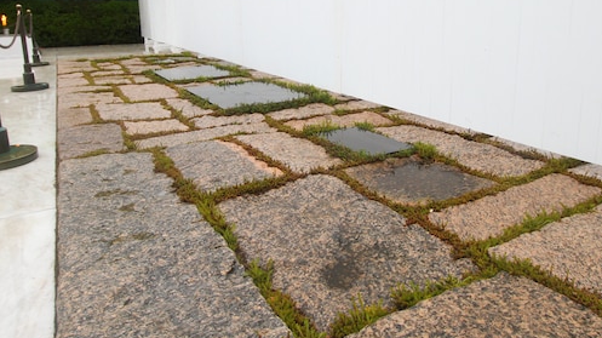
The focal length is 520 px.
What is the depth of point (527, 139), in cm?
224.8
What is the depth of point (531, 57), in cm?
218.1
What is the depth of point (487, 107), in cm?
241.1
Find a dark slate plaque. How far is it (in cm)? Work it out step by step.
Pixel: (245, 93)
Opposite edges: (190, 91), (304, 95)
Span in pixels = sqrt((304 - 190)^2 + (95 - 91)^2) = 114 px
Actual span ≈ 80.4 cm
Distance = focal length * actual span / span in pixels = 520 * 80.4 / 114 = 366.7 cm
